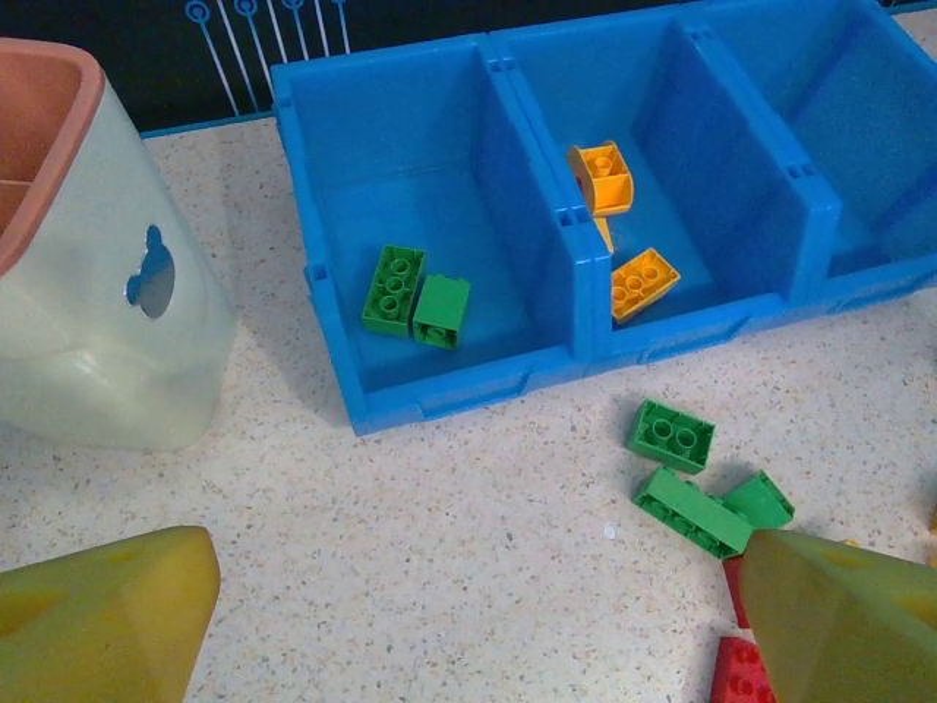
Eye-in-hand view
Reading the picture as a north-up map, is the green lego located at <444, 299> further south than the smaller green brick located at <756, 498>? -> no
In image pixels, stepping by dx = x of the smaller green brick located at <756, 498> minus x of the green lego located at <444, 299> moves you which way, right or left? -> right
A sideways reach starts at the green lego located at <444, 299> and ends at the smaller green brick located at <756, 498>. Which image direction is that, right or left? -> right
